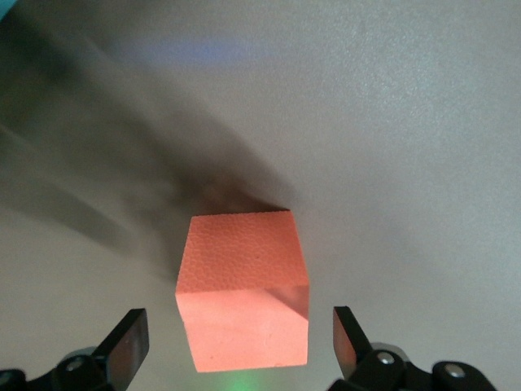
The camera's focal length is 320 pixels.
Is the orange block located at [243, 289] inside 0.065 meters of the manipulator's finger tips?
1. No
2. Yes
2.
